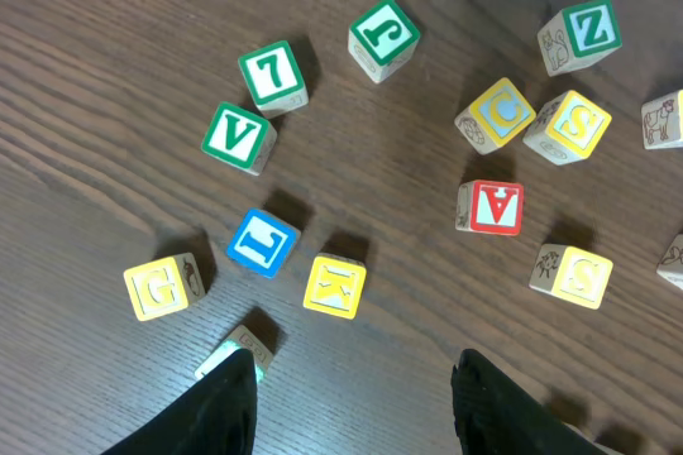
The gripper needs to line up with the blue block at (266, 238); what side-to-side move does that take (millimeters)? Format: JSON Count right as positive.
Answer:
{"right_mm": -47}
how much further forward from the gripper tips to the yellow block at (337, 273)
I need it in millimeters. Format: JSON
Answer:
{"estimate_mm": 125}
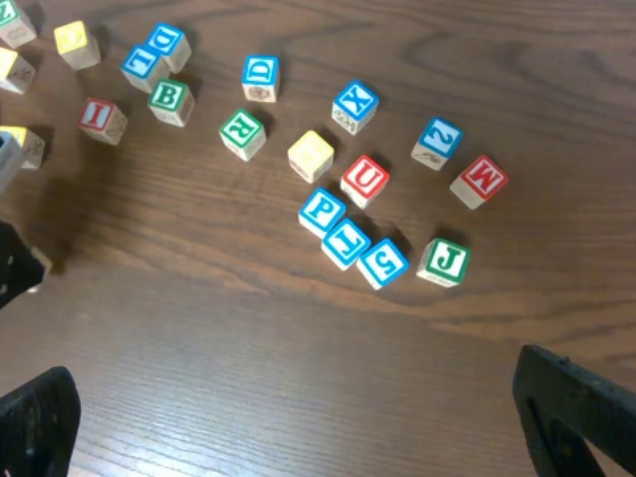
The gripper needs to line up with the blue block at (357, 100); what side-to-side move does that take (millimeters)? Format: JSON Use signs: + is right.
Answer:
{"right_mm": 63}
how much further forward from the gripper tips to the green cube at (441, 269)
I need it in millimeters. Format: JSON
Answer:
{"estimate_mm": 233}
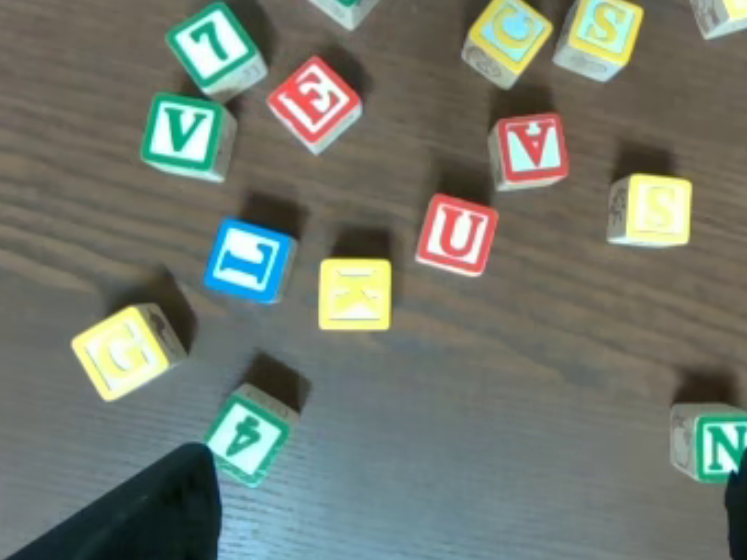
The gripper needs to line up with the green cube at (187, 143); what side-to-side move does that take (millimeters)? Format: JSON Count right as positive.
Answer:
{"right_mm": -120}
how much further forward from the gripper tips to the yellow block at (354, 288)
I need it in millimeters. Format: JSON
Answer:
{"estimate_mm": 195}
